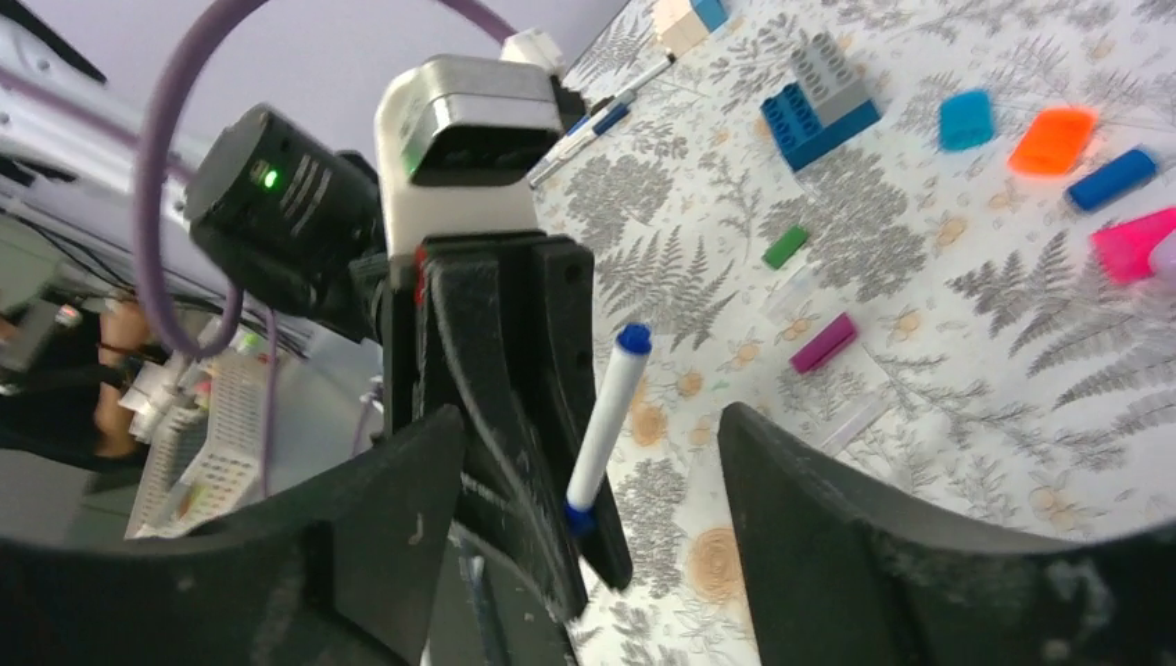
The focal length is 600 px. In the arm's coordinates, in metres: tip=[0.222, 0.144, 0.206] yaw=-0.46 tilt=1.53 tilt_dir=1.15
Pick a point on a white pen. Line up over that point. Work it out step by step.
White pen: pixel (634, 340)
Going straight down, the gripper lands at: (879, 581)
Offset right in the image ≈ 0.013 m (measured parallel to the ground, though from here the point appears left of the landing spot)
Offset up in the image ≈ 0.017 m
Image right, in the arm's axes = (cos(yaw), sin(yaw)) = (cos(-0.46), sin(-0.46)) = (0.896, -0.444)
Image up, in the arm's axes = (-sin(yaw), cos(yaw)) = (0.444, 0.896)
Move = offset right · image right + offset up · image up = 0.013 · (0.896, -0.444) + 0.017 · (0.444, 0.896) = (0.019, 0.009) m
New position = tip + move = (0.222, 0.144) + (0.019, 0.009) = (0.241, 0.153) m
Length of the move = √(0.019² + 0.009²) = 0.021 m
Lined up to begin with (within 0.02 m)? 0.021 ≥ 0.02, so no
